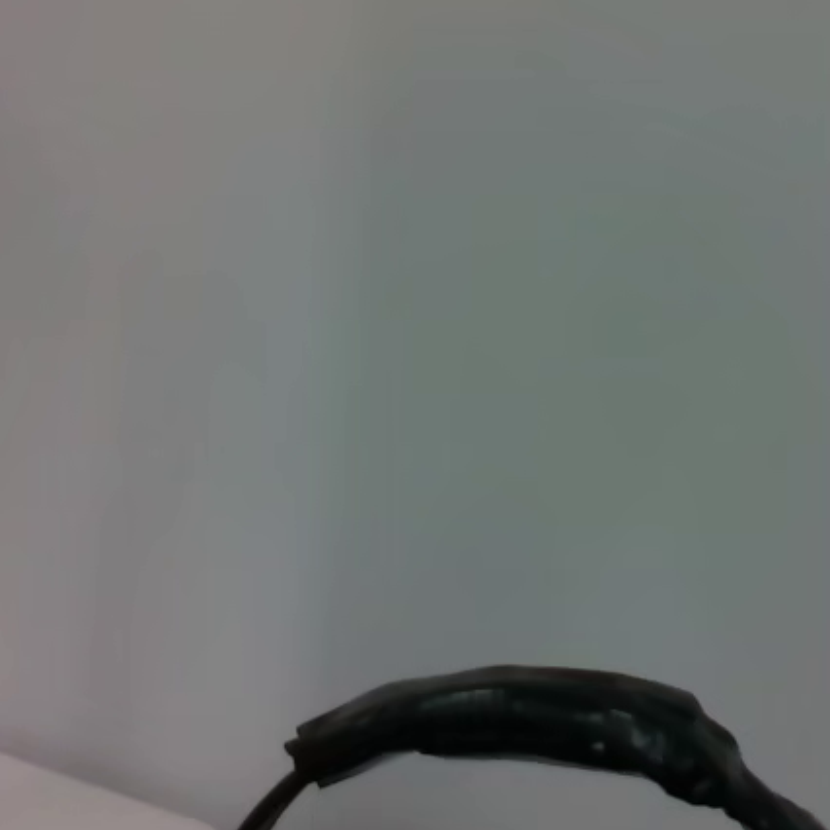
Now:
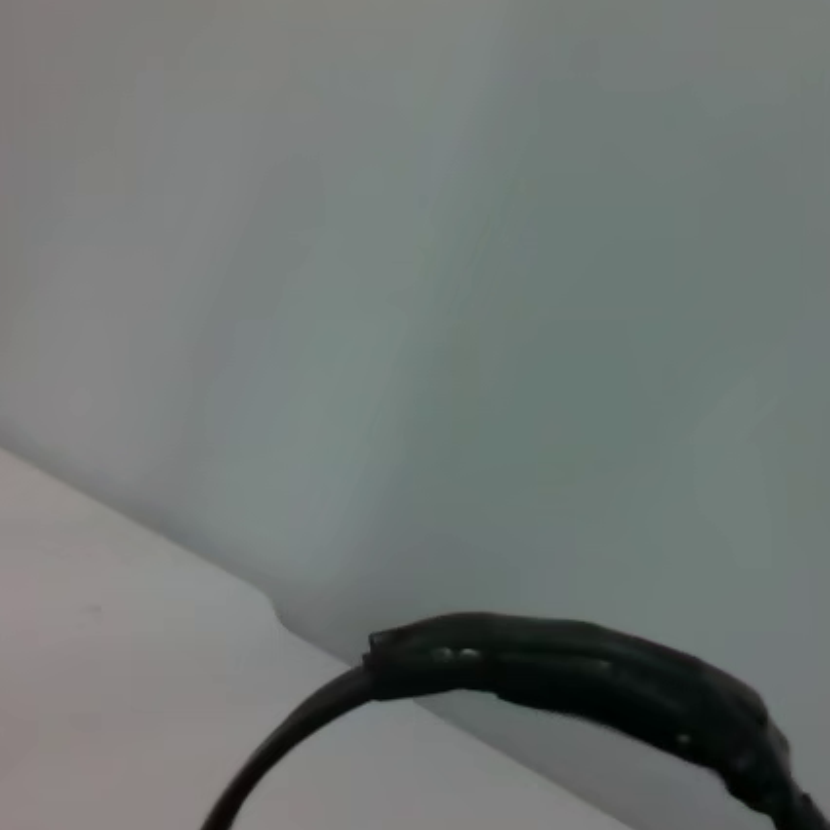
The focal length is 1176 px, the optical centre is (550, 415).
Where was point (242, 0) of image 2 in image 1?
[76, 237]
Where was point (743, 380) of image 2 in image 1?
[641, 519]
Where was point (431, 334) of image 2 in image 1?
[329, 529]
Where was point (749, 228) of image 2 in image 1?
[612, 371]
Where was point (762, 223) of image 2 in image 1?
[624, 364]
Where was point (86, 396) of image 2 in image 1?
out of view
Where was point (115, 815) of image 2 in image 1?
out of view
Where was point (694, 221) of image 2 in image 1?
[559, 373]
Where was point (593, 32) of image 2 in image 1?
[422, 210]
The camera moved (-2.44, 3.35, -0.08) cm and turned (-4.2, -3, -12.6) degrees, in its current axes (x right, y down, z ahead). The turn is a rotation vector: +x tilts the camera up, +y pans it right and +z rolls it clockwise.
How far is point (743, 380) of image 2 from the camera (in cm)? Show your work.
Match in image 1: (641, 519)
Lens distortion: small
With the camera's turn undone = (641, 519) rotated by (4.2, 3, 12.6) degrees = (687, 458)
Parallax in y = 458 − 380 = 78 px
Pixels from centre = 458 − 415 = 43 px
Depth = (focal length × move down − pixels from centre × move ahead) ÷ parallax = (1176 × 3.35 − 43 × (-0.08)) ÷ 78 = (3939.6 − (-3.44)) ÷ 78 = 3943.04 ÷ 78 = 50.6 cm
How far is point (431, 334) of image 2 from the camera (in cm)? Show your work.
Match in image 1: (329, 529)
Lens distortion: small
With the camera's turn undone = (329, 529) rotated by (4.2, 3, 12.6) degrees = (382, 399)
Parallax in y = 399 − 334 = 65 px
Pixels from centre = 399 − 415 = -16 px
Depth = (focal length × move down − pixels from centre × move ahead) ÷ parallax = (1176 × 3.35 − (-16) × (-0.08)) ÷ 65 = (3939.6 − 1.28) ÷ 65 = 3938.32 ÷ 65 = 60.6 cm
